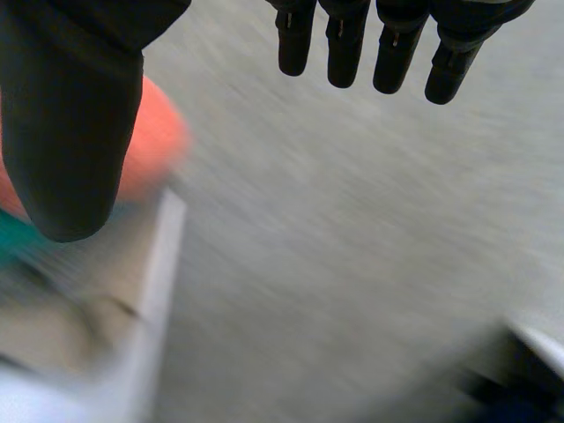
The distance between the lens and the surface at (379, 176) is 0.725 meters.
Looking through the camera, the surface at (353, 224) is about 0.770 meters away.
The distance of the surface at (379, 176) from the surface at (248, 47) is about 0.362 meters.
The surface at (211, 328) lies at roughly 0.841 meters from the camera.
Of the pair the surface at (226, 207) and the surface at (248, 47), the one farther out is the surface at (226, 207).
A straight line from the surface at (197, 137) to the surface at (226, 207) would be 0.151 meters long.
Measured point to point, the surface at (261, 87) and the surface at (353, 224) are 0.356 meters apart.
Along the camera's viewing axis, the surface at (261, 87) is 0.601 meters out.
